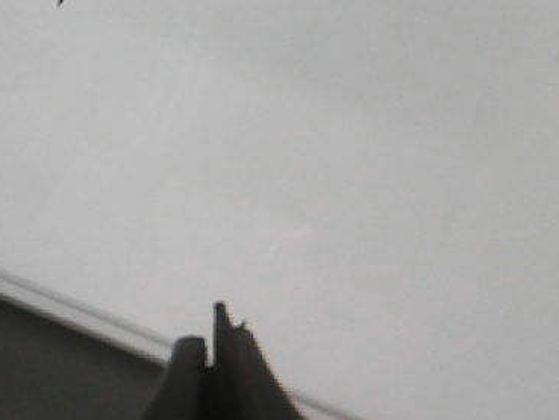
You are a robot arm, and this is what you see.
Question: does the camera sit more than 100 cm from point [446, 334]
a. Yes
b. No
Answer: b.

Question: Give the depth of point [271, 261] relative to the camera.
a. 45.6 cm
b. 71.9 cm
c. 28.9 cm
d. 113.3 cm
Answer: a.

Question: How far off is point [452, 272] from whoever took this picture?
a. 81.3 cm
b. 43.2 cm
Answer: b.

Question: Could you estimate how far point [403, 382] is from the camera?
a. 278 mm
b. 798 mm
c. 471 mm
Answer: c.

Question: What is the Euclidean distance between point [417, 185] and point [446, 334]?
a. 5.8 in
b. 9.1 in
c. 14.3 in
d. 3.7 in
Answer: d.

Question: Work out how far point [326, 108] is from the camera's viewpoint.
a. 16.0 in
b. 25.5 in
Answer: a.

